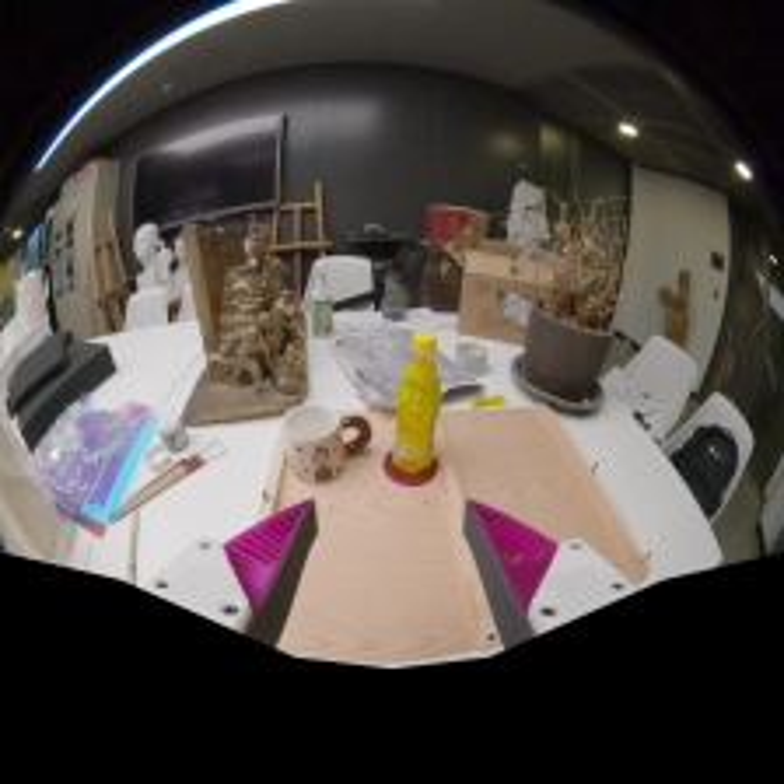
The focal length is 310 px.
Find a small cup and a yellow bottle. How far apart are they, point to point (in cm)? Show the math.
Small cup: pixel (316, 453), depth ≈ 42.0 cm
Yellow bottle: pixel (418, 393), depth ≈ 39.7 cm
Gap in the image plane ≈ 16.4 cm
Depth gap = 42.0 − 39.7 = 2.3 cm
Distance = √(gap in the image plane² + depth gap²) = √(16.4² + 2.3²) = 16.6 cm
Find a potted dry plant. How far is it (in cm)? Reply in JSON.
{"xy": [568, 341], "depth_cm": 57.3}
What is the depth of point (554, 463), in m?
0.505
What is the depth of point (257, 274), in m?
0.682
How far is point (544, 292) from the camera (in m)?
0.825
